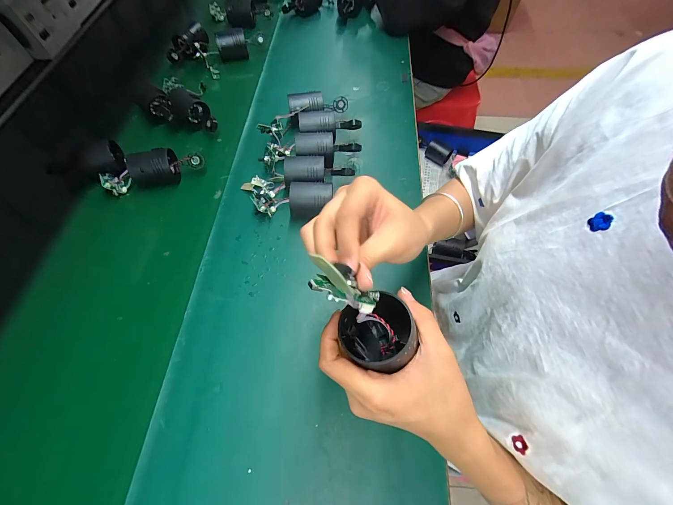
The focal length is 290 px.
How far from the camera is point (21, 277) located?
2.566 ft

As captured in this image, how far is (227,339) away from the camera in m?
0.39

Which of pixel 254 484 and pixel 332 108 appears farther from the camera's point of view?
pixel 332 108

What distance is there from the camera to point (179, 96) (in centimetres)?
56.9

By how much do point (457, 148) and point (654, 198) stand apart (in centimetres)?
83.6

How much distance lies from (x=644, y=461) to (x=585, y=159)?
0.20 meters

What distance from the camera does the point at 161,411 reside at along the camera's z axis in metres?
0.35

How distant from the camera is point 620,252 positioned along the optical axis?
181 mm

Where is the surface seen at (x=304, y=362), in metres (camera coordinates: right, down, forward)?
(-0.043, 0.145, 0.379)

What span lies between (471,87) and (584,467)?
1227mm

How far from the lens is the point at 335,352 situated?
8.07 inches

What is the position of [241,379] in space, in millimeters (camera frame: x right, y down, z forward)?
(-119, 160, 363)

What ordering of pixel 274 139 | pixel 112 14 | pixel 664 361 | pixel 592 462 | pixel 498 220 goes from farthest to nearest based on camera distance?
pixel 112 14
pixel 274 139
pixel 498 220
pixel 592 462
pixel 664 361

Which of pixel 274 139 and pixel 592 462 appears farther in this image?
pixel 274 139

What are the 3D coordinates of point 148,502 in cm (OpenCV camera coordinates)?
(-20.1, 26.7, 30.8)

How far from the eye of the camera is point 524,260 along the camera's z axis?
0.24 meters

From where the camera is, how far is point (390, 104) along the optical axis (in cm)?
62.5

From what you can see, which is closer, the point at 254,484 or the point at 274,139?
the point at 254,484

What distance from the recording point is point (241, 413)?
345mm

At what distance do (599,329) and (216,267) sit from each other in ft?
1.42

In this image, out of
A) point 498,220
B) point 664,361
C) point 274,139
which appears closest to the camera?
point 664,361

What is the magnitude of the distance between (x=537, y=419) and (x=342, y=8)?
38.16 inches

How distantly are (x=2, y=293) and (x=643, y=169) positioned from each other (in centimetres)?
123.6
